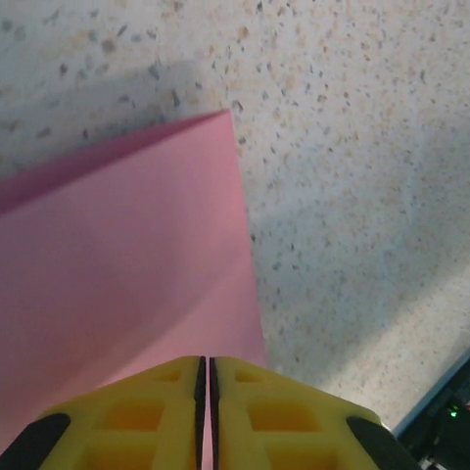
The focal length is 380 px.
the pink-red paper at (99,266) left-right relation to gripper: left
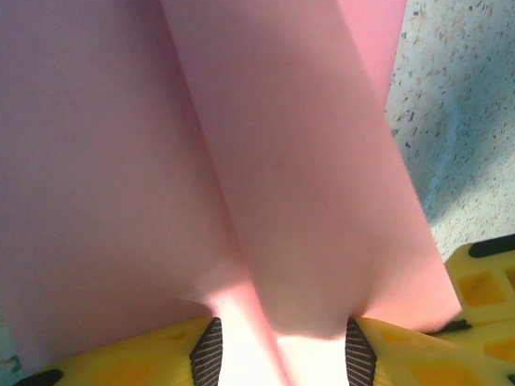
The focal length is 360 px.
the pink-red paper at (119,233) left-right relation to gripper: left
